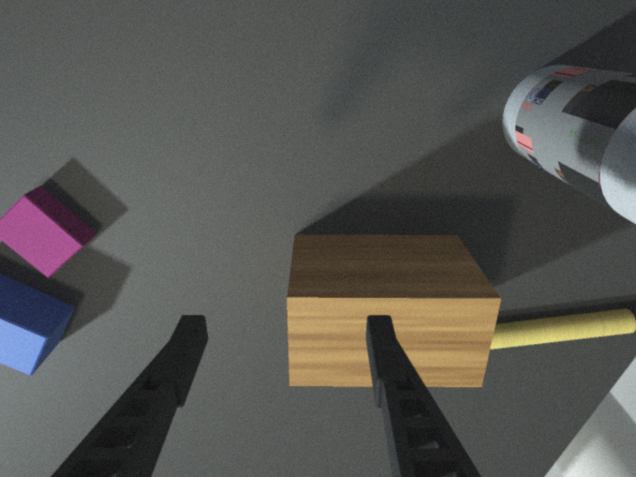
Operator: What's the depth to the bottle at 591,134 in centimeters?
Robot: 14.0 cm.
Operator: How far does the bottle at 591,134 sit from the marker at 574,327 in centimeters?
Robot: 14.3 cm.
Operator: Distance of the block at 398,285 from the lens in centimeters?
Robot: 18.5 cm.
